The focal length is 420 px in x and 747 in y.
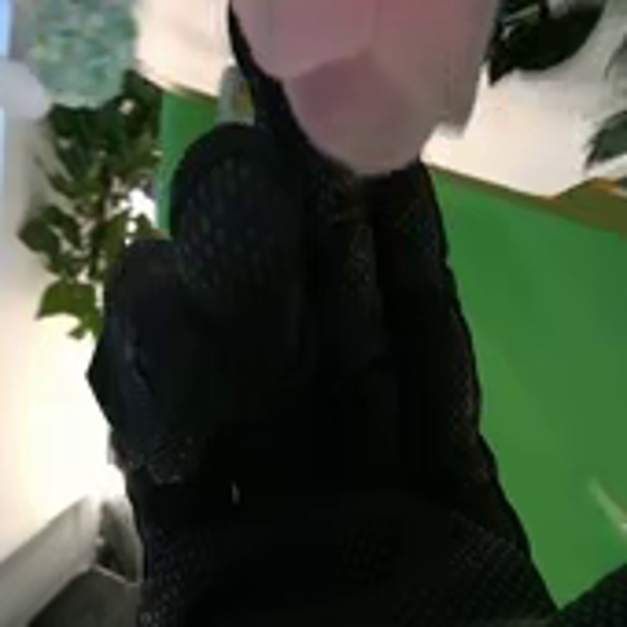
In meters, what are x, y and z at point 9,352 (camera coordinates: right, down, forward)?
(-1.862, 0.132, 2.649)

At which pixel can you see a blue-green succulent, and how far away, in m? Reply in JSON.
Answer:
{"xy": [86, 46], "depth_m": 0.176}

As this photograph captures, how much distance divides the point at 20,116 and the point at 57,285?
2.120 ft

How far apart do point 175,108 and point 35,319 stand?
204.7 cm

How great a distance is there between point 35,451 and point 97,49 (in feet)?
11.107

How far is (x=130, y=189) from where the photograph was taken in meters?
2.923

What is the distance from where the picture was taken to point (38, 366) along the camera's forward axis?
289.0cm

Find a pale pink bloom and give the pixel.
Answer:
[352, 12]

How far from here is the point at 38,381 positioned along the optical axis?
290.8cm

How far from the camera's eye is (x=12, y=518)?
9.438ft

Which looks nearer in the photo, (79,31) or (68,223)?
(79,31)

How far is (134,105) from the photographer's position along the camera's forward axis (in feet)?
8.897

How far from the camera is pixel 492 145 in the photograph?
0.697 feet

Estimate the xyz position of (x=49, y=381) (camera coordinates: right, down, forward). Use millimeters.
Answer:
(-1828, 265, 2994)

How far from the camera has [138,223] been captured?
2983 mm

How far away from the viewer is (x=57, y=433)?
3.145 metres

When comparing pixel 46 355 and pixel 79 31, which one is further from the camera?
pixel 46 355
